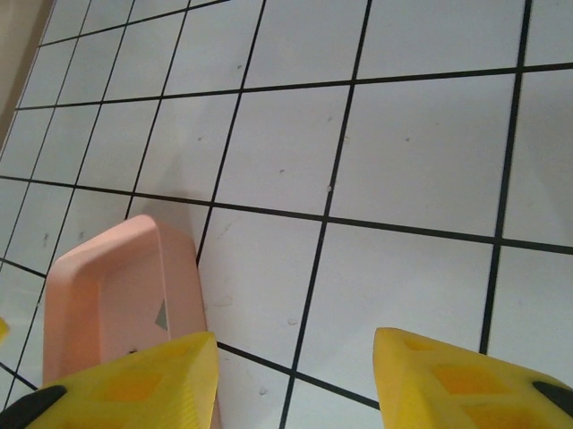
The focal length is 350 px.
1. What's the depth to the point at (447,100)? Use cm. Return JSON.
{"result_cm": 21.5}
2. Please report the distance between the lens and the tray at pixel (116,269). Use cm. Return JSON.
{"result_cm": 31.6}
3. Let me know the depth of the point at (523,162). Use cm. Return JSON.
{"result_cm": 18.8}
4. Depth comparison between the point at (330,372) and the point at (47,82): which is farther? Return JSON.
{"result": "point at (47,82)"}
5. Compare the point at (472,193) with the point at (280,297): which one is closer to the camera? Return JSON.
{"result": "point at (472,193)"}
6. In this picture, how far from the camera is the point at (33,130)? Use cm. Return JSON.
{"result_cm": 46.2}
